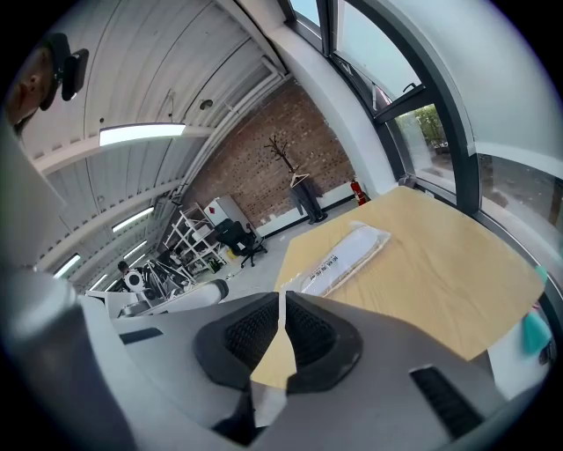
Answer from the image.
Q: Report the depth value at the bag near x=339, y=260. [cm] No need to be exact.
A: 34 cm
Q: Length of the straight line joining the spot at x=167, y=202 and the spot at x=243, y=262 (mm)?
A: 3229 mm
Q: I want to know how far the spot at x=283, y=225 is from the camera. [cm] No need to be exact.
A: 325 cm
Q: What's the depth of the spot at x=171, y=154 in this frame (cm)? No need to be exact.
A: 217 cm
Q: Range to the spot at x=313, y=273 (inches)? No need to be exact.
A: 15 in
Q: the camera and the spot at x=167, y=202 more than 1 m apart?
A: Yes
